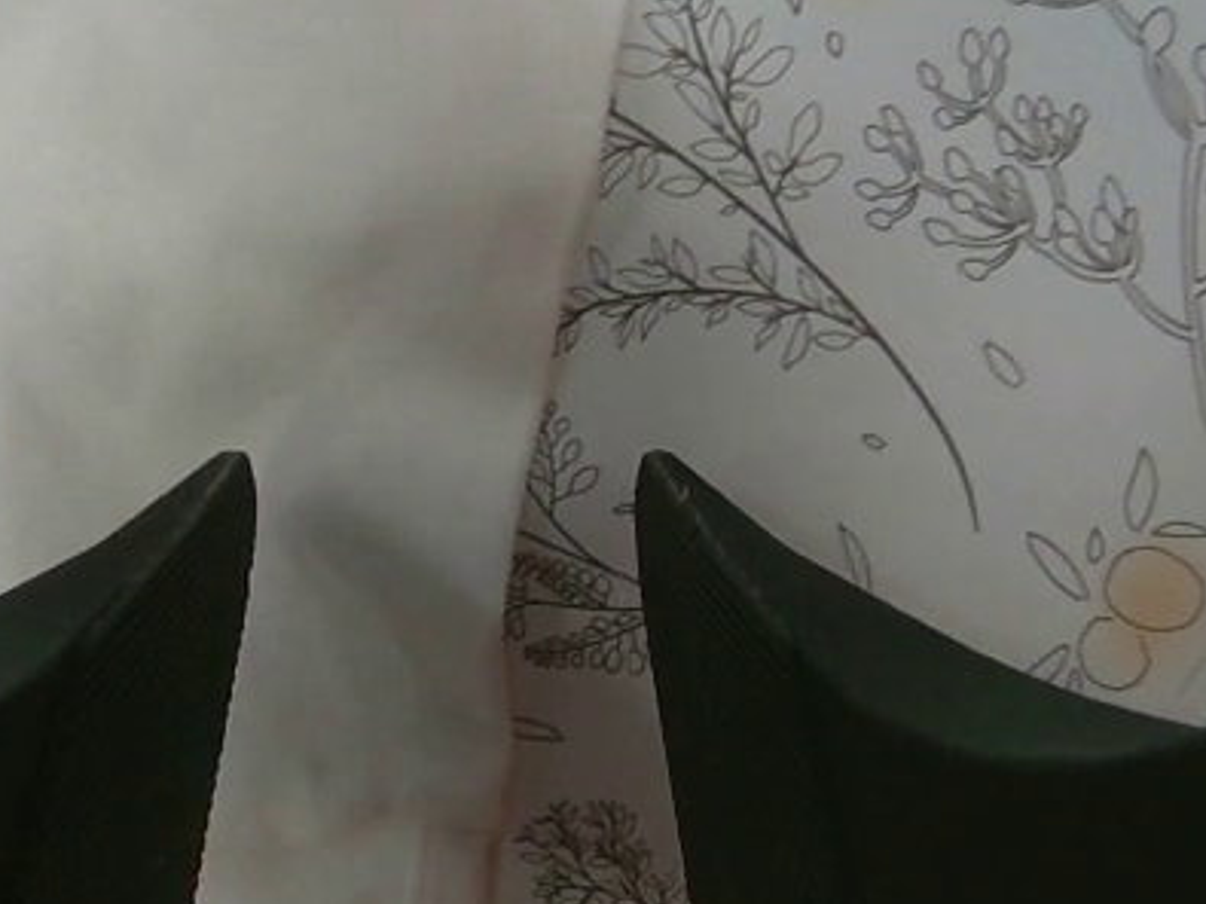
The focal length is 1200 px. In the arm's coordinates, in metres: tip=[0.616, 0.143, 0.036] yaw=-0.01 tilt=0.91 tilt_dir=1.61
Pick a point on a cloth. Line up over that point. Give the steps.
Cloth: pixel (47, 7)
Going straight down, the gripper lands at: (451, 468)
Error right in the picture ≈ -0.057 m
Error up in the picture ≈ 0.064 m
Picture right, in the arm's axes = (cos(yaw), sin(yaw)) = (cos(-0.01), sin(-0.01)) = (1.000, -0.010)
Picture up, in the arm's axes = (-sin(yaw), cos(yaw)) = (0.010, 1.000)
Move = error right × picture right + error up × picture up = -0.057 × (1.000, -0.010) + 0.064 × (0.010, 1.000) = (-0.056, 0.065) m
New position = tip + move = (0.616, 0.143) + (-0.056, 0.065) = (0.560, 0.208) m
Distance to move = √((-0.056)² + 0.065²) = 0.086 m
Lined up before moving (within 0.02 m)? 0.086 ≥ 0.02, so no
